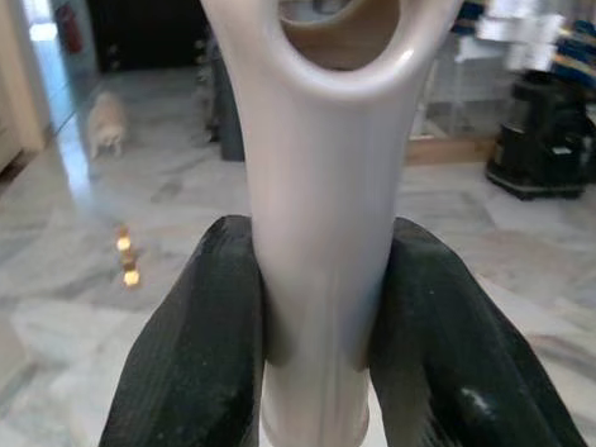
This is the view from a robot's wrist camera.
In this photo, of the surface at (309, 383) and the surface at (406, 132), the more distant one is the surface at (309, 383).
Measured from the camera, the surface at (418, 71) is 6.2 centimetres away.
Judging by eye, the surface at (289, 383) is 9.1 centimetres from the camera.
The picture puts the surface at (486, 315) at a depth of 7.0 centimetres.
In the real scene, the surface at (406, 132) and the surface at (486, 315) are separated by 2.7 centimetres, point to point.
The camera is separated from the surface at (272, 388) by 9.4 centimetres.
